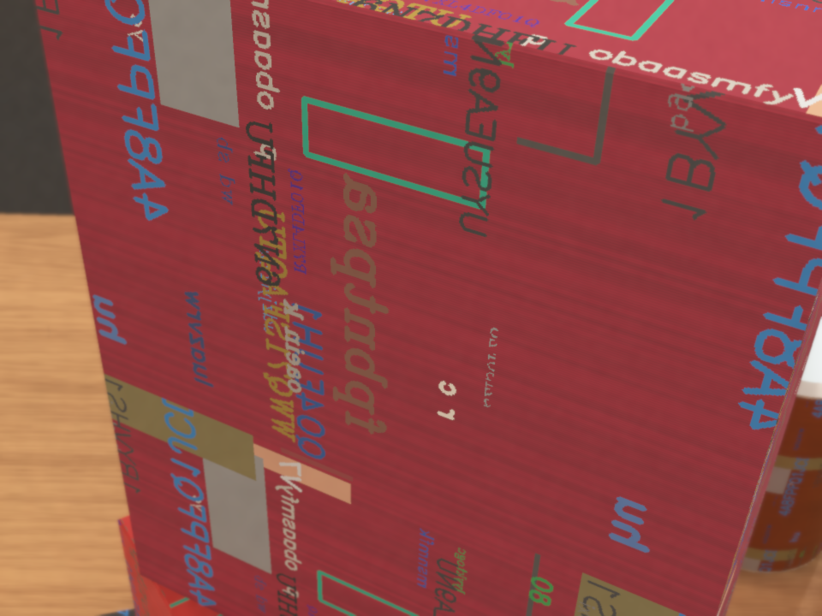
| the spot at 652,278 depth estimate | 0.201 m. |
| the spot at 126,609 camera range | 0.459 m. |
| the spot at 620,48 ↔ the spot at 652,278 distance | 0.042 m. |
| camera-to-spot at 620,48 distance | 0.190 m. |
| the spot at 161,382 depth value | 0.292 m. |
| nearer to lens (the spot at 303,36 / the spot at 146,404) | The spot at 303,36. |
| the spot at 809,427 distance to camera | 0.427 m. |
